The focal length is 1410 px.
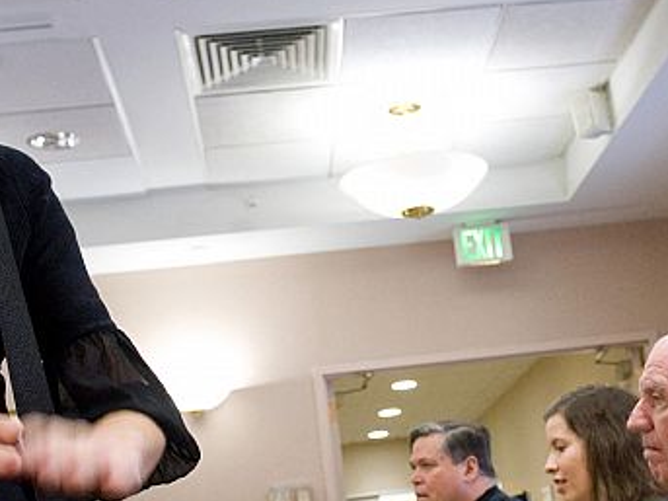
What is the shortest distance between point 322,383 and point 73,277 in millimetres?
5767

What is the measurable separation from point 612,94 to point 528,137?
79 cm

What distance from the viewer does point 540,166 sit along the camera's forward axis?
6967 mm

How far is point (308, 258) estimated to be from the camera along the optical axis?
745cm

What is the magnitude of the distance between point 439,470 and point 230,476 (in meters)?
2.48

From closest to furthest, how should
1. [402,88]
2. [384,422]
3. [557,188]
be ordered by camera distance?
[402,88]
[557,188]
[384,422]

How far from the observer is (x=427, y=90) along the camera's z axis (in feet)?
18.8

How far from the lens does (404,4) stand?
4.88 m

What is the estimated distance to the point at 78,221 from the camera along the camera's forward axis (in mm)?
6969

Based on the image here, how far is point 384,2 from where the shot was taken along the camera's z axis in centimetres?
486

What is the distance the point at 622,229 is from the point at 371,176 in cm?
203

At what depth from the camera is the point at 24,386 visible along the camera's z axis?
54.4 inches

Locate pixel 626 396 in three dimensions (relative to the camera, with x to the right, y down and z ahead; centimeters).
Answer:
(90, 45, 431)

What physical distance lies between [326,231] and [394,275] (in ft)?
1.84

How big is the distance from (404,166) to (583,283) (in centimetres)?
190

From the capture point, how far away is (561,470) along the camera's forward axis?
4178mm

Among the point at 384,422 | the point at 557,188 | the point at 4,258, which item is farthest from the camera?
the point at 384,422

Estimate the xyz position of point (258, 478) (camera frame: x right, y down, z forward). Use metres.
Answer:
(-0.38, 1.15, 7.18)

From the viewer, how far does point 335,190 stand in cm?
696

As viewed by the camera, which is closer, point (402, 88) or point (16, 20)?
point (16, 20)

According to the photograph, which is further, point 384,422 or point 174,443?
point 384,422

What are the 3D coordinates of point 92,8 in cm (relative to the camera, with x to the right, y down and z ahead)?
(-77, -78, 470)

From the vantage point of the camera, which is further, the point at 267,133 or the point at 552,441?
the point at 267,133
